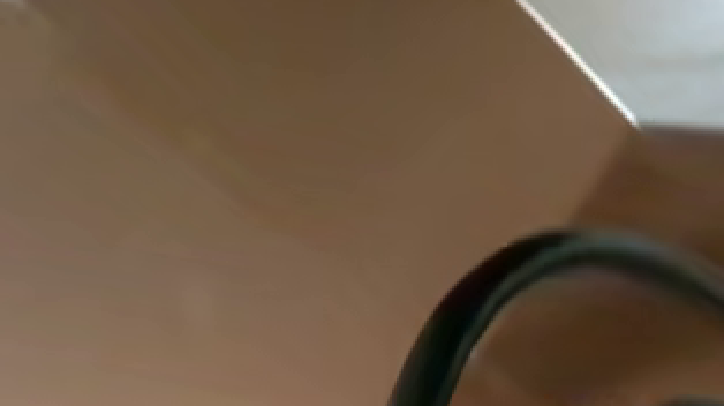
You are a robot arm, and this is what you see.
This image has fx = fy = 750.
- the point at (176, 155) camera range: 0.85 m
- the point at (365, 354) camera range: 0.97 m
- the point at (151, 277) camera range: 0.85 m
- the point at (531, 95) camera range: 1.03 m
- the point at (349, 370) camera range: 0.96 m
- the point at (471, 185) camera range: 1.00 m
